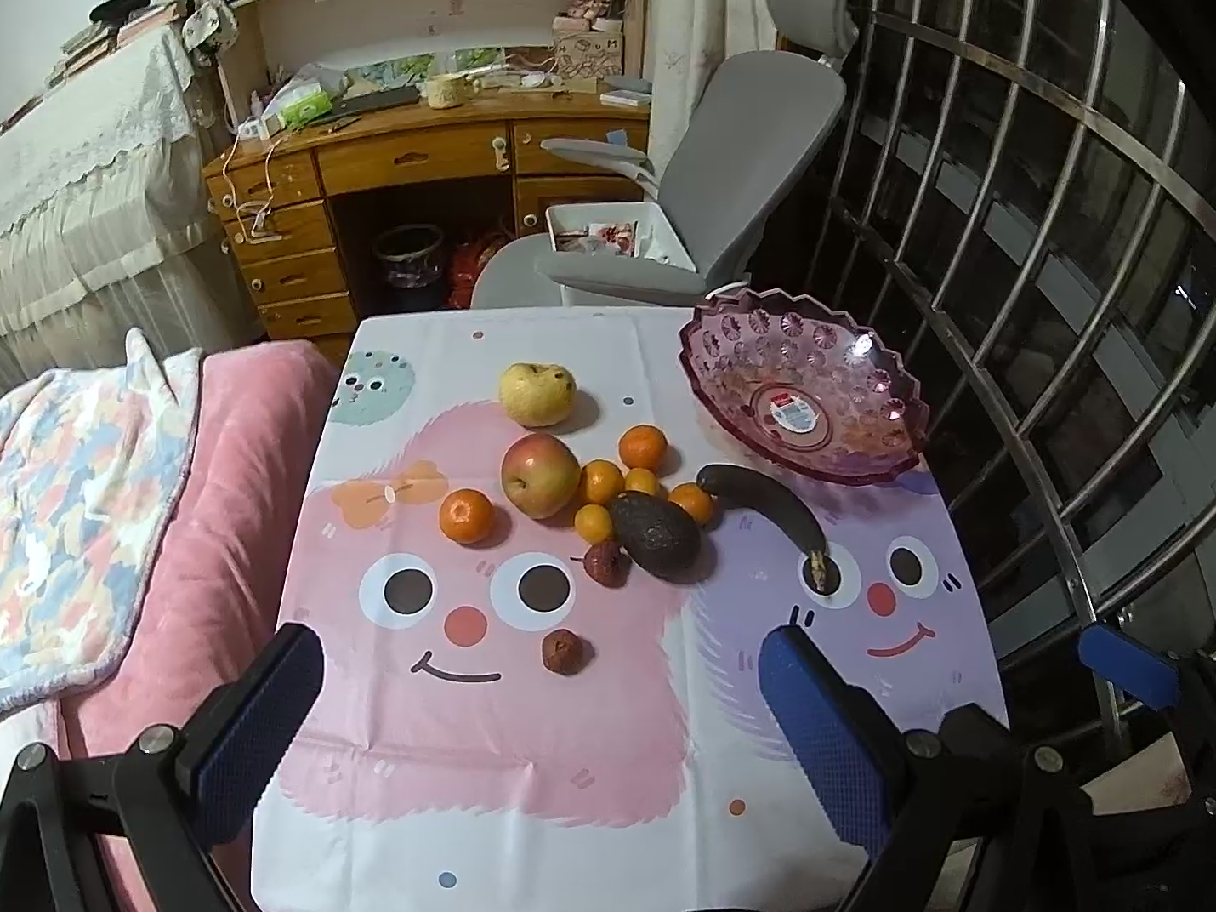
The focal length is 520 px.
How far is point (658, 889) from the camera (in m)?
0.281
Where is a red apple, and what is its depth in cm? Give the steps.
Position in the image: (540, 472)
Edge pixels: (511, 446), (568, 504)
Span in pixels = sqrt((568 - 511)^2 + (504 - 446)^2) = 81 px
Actual span ≈ 6.8 cm
Distance = focal length * actual span / span in pixels = 520 * 6.8 / 81 = 43.7 cm
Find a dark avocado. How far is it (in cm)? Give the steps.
Position in the image: (656, 537)
Edge pixels: (619, 495), (691, 568)
Span in pixels = sqrt((691 - 619)^2 + (568 - 495)^2) = 103 px
Actual span ≈ 8.2 cm
Distance = focal length * actual span / span in pixels = 520 * 8.2 / 103 = 41.4 cm
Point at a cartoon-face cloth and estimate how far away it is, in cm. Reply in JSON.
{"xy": [503, 765], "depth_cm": 34.3}
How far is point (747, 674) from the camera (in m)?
0.372
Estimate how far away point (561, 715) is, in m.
0.364
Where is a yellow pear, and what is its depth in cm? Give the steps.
Position in the image: (536, 391)
Edge pixels: (498, 395), (576, 395)
Span in pixels = 576 - 498 = 78 px
Actual span ≈ 7.3 cm
Distance = focal length * actual span / span in pixels = 520 * 7.3 / 78 = 48.7 cm
